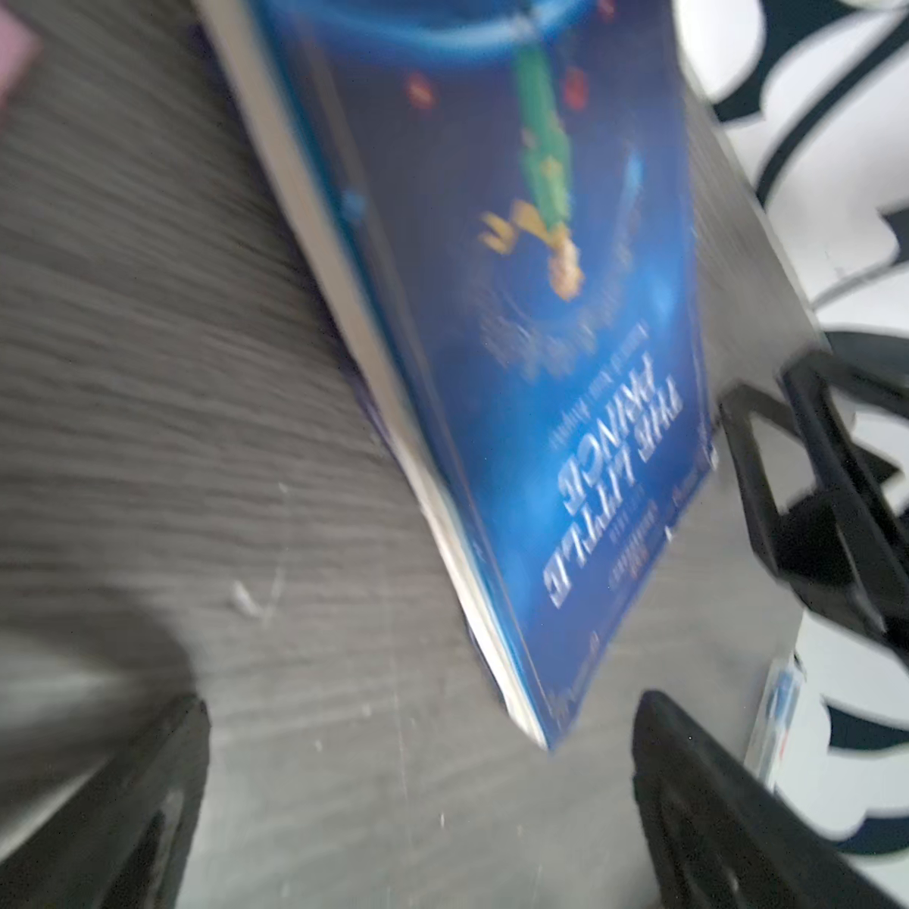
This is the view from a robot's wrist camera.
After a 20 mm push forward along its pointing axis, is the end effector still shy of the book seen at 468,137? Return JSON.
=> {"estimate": true}
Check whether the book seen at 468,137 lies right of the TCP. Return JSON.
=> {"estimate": true}
